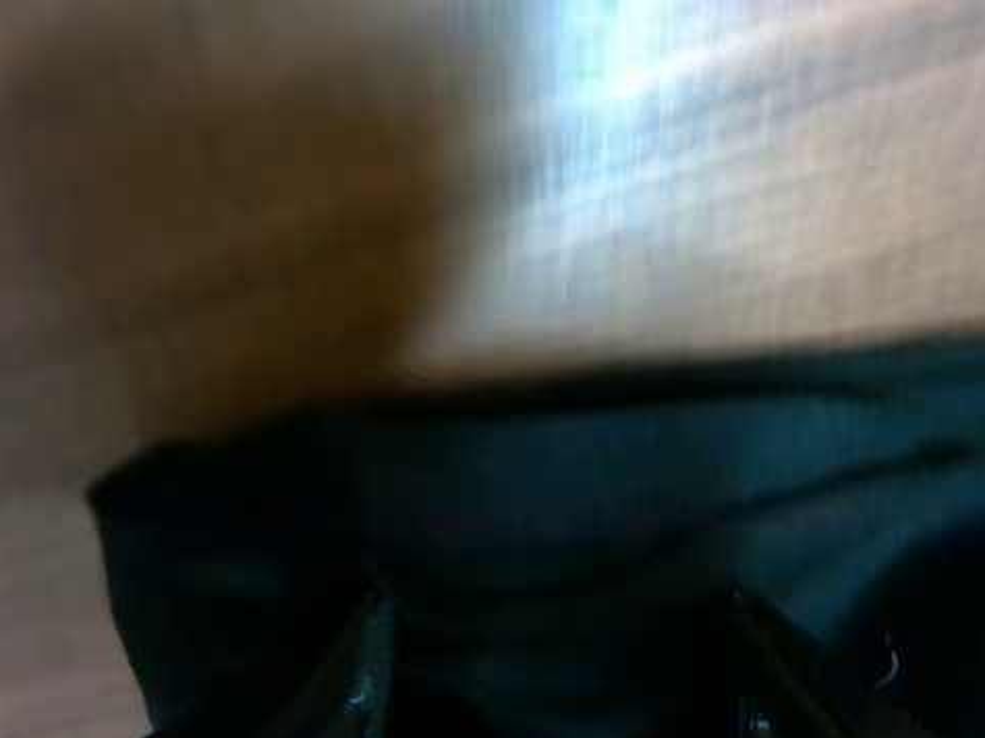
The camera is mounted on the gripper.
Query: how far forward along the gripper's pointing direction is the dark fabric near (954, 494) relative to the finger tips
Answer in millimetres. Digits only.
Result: 29
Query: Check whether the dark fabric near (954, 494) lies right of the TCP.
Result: Yes.
